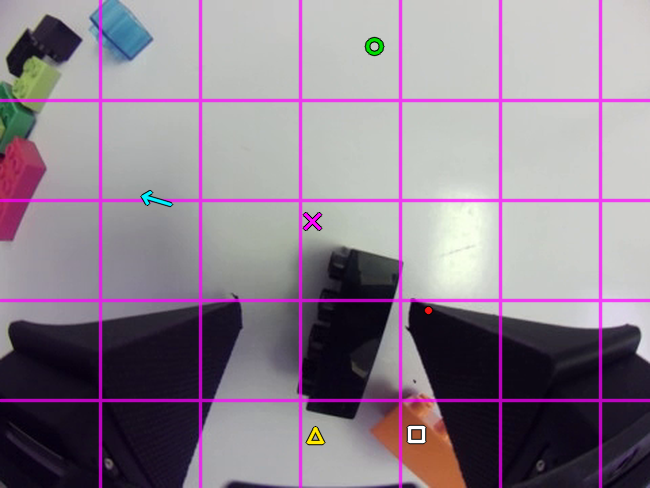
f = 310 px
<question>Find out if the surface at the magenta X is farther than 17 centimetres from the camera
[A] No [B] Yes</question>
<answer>[A] No</answer>
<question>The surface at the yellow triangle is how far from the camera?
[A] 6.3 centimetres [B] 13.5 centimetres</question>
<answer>[B] 13.5 centimetres</answer>
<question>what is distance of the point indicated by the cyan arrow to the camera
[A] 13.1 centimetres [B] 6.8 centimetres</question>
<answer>[A] 13.1 centimetres</answer>
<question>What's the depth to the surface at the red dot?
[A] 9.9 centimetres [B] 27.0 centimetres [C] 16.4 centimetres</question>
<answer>[A] 9.9 centimetres</answer>
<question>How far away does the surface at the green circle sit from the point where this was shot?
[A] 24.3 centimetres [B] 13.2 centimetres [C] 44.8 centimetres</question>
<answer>[B] 13.2 centimetres</answer>
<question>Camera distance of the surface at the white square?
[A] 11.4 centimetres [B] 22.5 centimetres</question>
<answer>[A] 11.4 centimetres</answer>
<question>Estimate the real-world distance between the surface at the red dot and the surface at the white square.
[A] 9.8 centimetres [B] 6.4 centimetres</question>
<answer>[B] 6.4 centimetres</answer>
